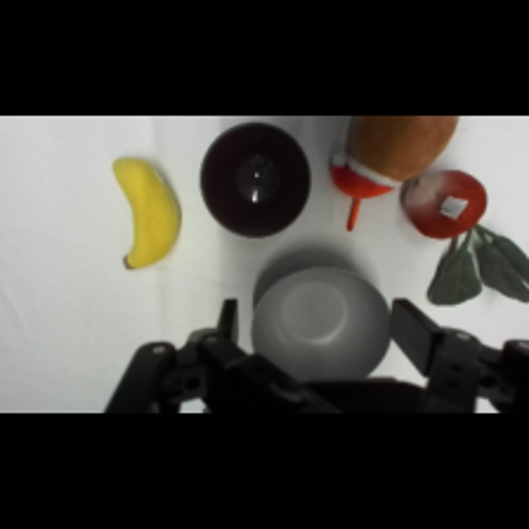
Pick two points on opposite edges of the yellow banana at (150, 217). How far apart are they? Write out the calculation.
Physical size ≈ 12.5 cm
Edge pixels: (142, 158), (156, 261)
Apparent size = √((156 - 142)² + (261 - 158)²) = 104 px
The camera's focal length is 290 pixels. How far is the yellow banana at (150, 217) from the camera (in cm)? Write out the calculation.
Depth = focal length · physical size / apparent size = 290 · 12.5 / 104 = 34.9 cm
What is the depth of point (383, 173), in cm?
30.2
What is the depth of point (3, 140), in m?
0.36
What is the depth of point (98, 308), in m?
0.42
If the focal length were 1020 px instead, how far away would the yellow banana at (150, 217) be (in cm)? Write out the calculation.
Depth = focal length · physical size / apparent size = 1020 · 12.5 / 104 = 122.6 cm
